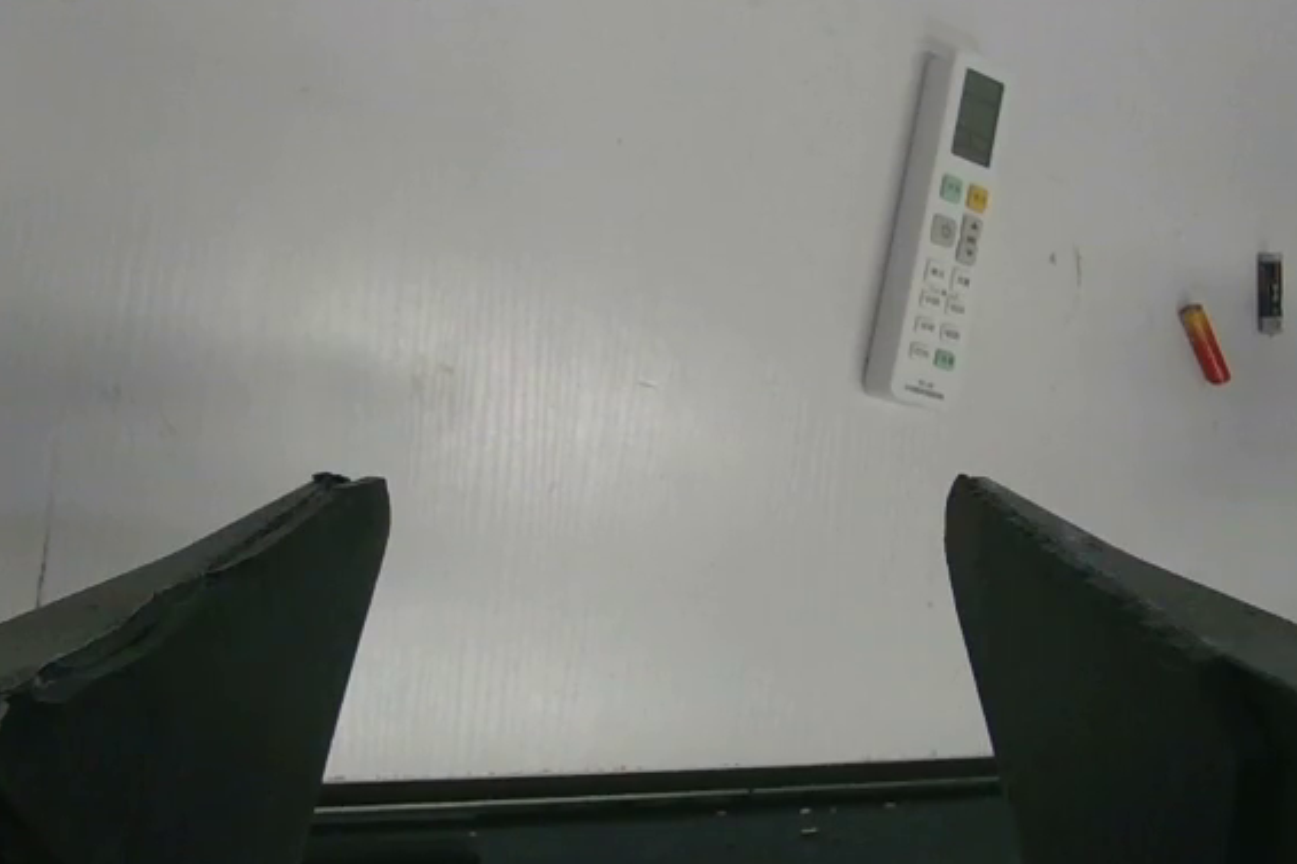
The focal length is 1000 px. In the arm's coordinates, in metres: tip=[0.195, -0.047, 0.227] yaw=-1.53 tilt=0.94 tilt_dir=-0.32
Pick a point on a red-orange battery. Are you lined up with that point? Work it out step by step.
Red-orange battery: at (1201, 342)
Spot straight below the gripper: (400, 421)
Error right in the image ≈ 0.384 m
Error up in the image ≈ 0.030 m
Image right, in the arm's axes = (cos(yaw), sin(yaw)) = (cos(-1.53), sin(-1.53)) = (0.041, -0.999)
Image up, in the arm's axes = (-sin(yaw), cos(yaw)) = (0.999, 0.041)
Move = error right × image right + error up × image up = 0.384 × (0.041, -0.999) + 0.030 × (0.999, 0.041) = (0.046, -0.382) m
Goal = tip + move = (0.195, -0.047) + (0.046, -0.382) = (0.241, -0.429) m
Length of the move = √(0.046² + (-0.382)²) = 0.385 m
Lined up (within 0.02 m)? 0.385 ≥ 0.02, so no
